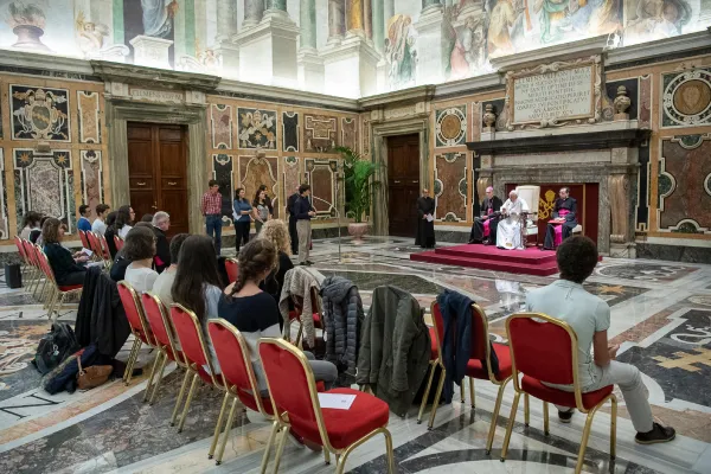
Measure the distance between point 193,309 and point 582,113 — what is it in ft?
30.7

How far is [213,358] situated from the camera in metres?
3.03

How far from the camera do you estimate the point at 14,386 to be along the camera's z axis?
13.1 ft

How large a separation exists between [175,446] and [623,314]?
4.67 metres

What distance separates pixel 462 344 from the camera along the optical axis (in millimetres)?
2959

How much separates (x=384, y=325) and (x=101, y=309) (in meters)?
2.18

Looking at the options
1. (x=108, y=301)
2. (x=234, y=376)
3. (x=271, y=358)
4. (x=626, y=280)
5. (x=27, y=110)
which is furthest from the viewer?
(x=27, y=110)

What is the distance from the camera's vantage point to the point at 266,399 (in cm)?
261

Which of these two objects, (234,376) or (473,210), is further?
(473,210)

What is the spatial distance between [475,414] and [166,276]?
2.19 m

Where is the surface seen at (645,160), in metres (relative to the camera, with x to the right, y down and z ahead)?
(5.13, -1.35, 9.70)

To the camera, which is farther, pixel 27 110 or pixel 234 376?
pixel 27 110

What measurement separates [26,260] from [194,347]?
5817 millimetres

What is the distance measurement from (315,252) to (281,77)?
4.56 m

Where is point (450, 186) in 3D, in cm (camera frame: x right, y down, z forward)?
(224, -118, 1290)

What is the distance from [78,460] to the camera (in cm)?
288

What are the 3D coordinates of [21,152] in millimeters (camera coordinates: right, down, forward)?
(-5877, -1493, 9664)

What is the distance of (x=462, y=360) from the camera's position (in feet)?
9.80

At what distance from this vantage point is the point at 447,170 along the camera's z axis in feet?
42.4

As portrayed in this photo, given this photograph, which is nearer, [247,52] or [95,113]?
[95,113]

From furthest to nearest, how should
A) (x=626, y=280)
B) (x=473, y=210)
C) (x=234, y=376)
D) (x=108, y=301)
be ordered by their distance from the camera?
(x=473, y=210) → (x=626, y=280) → (x=108, y=301) → (x=234, y=376)

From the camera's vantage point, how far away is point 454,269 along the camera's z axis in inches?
354

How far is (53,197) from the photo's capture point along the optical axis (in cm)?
1009
